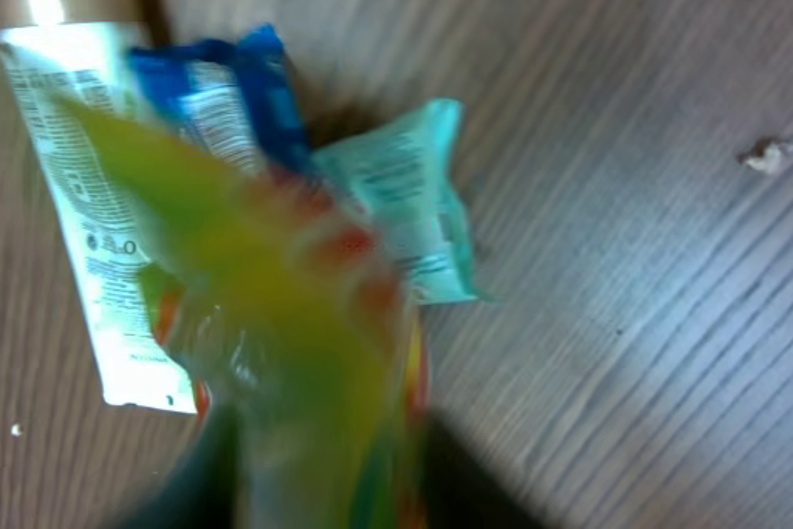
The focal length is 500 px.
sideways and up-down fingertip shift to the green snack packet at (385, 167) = 2 cm to the right / 2 cm up
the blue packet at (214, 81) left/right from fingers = 4 cm to the left
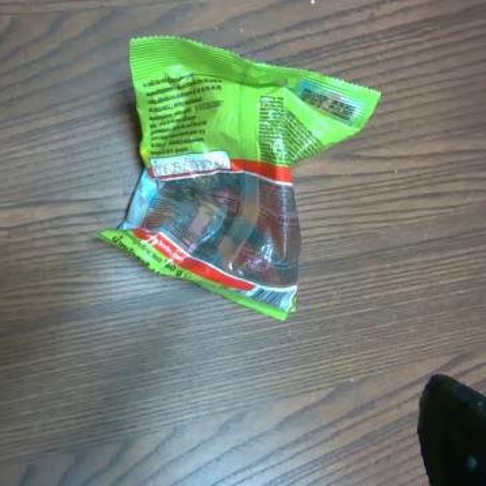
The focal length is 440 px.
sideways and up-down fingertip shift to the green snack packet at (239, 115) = 3 cm to the right / 3 cm up
